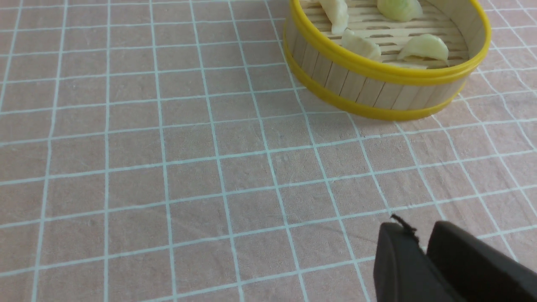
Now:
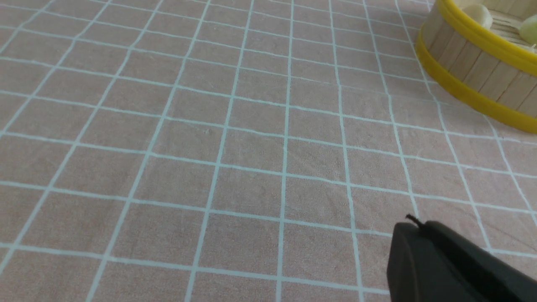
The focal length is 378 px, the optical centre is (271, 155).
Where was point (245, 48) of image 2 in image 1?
[110, 103]
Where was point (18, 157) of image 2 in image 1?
out of view
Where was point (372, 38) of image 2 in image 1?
[240, 48]
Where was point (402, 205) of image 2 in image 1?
[279, 241]
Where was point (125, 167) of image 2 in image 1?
[16, 293]
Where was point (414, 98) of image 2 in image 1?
[284, 113]
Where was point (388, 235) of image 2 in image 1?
[269, 277]
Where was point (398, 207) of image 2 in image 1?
[276, 245]
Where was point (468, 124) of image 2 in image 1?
[333, 130]
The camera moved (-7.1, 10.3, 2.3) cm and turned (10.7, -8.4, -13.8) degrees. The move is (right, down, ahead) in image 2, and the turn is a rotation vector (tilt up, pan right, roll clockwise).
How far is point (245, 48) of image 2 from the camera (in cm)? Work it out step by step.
Same point in image 1: (110, 103)
Lens distortion: small
Corrected for the turn = (110, 103) rotated by (-10.7, 8.4, 13.8) degrees = (181, 146)
Parallax in y = 146 − 48 = 98 px
Pixels from centre = 146 − 155 = -9 px
Depth = (focal length × move down − pixels from centre × move ahead) / parallax = (378 × 10.3 − (-9) × 2.3) / 98 = (3893.4 − (-20.7)) / 98 = 3914.1 / 98 = 39.9 cm
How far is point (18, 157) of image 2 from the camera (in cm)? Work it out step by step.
Same point in image 1: out of view, so can't triangulate
Depth by eye ≈ 25.1 cm
